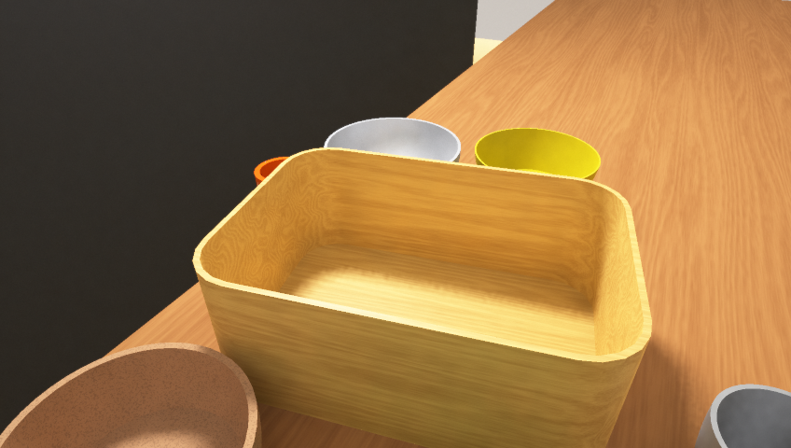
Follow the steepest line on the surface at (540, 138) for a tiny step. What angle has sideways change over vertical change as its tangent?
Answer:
Approximately 12°
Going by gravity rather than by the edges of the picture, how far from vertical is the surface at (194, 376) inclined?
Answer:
Approximately 11°
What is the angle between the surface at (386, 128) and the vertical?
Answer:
Approximately 7°
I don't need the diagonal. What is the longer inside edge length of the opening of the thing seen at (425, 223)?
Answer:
Approximately 243 mm
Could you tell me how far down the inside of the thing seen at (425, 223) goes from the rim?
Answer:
Approximately 95 mm
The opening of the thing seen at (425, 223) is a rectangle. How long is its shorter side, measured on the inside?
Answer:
Approximately 166 mm
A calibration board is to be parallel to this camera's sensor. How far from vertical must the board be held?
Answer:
Approximately 34°
